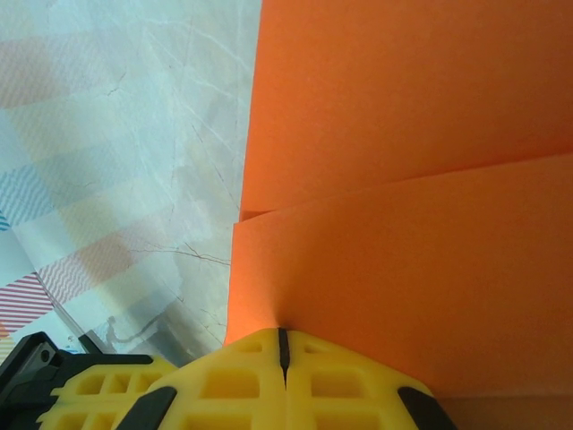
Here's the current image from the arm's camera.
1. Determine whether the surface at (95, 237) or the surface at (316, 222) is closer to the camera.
Of the surface at (95, 237) and the surface at (316, 222), the one in front from the camera's view is the surface at (316, 222).
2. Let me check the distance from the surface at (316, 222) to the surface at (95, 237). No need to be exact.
Measured in 3D, the distance from the surface at (316, 222) to the surface at (95, 237) is 17 centimetres.
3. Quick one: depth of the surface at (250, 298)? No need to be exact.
The estimated depth of the surface at (250, 298) from the camera is 9 centimetres.
